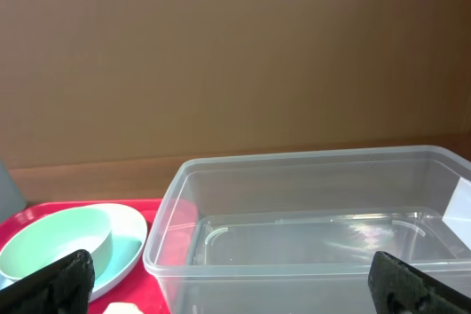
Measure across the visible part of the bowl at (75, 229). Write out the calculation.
Actual size ≈ 12.1 cm
Opposite edges: (4, 245), (111, 241)
Size in the image = √((111 − 4)² + (245 − 241)²) = 107 px
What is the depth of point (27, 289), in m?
0.07
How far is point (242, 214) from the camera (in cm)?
38.9
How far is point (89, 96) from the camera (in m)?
0.58
